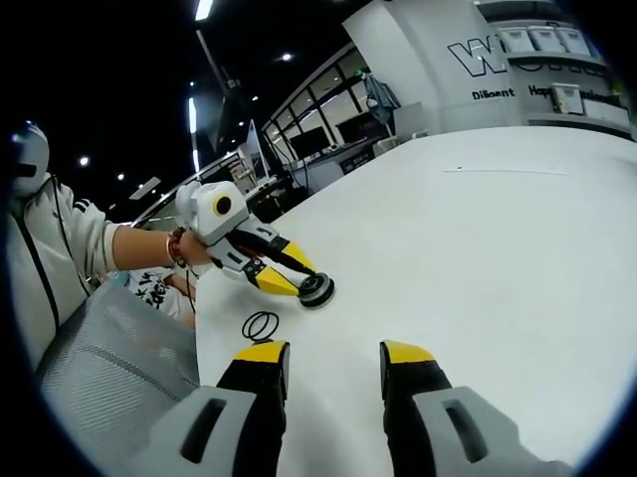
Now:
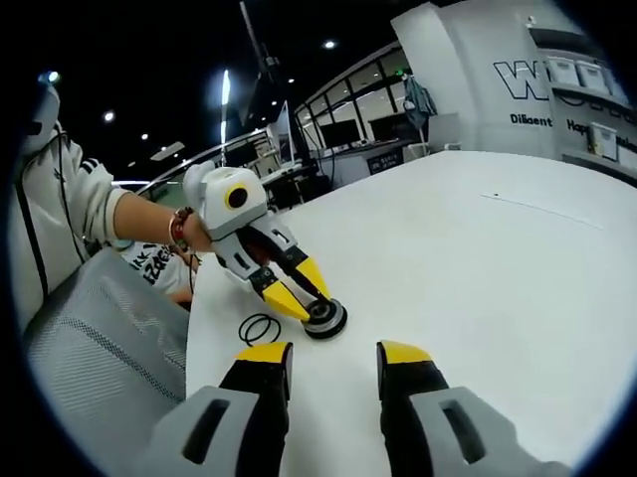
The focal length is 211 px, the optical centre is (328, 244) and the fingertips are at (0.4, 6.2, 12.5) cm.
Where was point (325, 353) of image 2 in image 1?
[318, 322]
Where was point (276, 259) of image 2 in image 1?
[264, 251]
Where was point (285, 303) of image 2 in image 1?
[276, 282]
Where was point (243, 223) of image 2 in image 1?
[231, 227]
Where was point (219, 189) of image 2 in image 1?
[207, 200]
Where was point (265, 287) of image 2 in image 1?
[257, 273]
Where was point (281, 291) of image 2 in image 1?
[272, 275]
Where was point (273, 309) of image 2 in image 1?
[267, 294]
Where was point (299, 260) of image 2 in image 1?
[283, 245]
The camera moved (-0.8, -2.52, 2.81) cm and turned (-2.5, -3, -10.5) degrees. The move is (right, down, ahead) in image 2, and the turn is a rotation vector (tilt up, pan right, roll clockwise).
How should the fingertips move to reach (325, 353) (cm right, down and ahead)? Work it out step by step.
In image 1: (318, 322)
Lens distortion: too large to triangulate
Estimated depth ≈ 16.9 cm
Right of the camera ≈ -0.3 cm
Down from the camera ≈ 9.7 cm
From the fingertips = (right, down, depth) - fingertips = (-0.3, 9.7, 16.9) - (0.4, 6.2, 12.5) = (-0.7, 3.5, 4.4) cm
If I closed now, would that point be between the fingertips? no
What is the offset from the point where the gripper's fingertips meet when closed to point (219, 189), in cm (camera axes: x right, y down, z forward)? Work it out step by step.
In image 1: (207, 200)
Lens distortion: too large to triangulate
Estimated depth ≈ 18.0 cm
Right of the camera ≈ -10.5 cm
Down from the camera ≈ -5.3 cm
From the fingertips = (right, down, depth) - fingertips = (-10.5, -5.3, 18.0) - (0.4, 6.2, 12.5) = (-10.9, -11.5, 5.5) cm
If I closed now, would that point be between the fingertips? no
